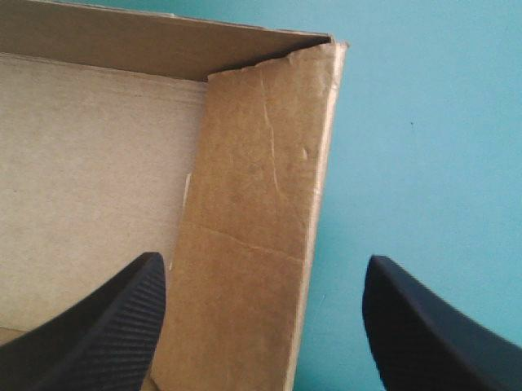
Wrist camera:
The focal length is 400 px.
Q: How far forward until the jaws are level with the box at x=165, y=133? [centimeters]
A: 14.8
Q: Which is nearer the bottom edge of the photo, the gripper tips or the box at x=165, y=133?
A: the gripper tips
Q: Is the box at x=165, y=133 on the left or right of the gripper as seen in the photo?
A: left
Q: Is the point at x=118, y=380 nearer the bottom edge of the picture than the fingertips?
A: yes
